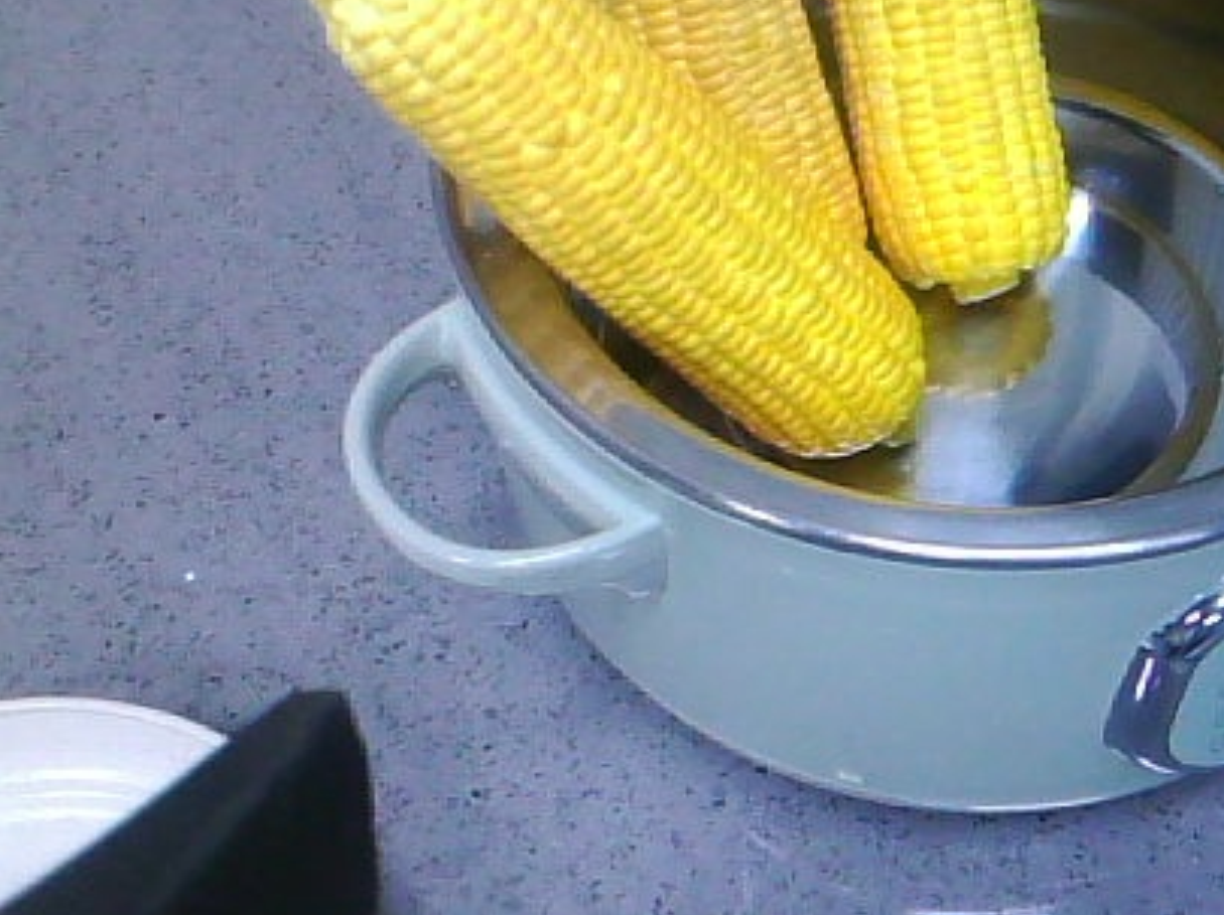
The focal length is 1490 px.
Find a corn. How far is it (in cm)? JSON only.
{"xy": [621, 173], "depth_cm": 28.6}
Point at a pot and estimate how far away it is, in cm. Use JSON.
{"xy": [1213, 442], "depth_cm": 39.6}
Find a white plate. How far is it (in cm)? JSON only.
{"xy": [10, 783], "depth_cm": 36.1}
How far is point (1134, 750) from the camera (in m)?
0.304
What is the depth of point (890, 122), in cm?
36.6
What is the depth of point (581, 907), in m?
0.361
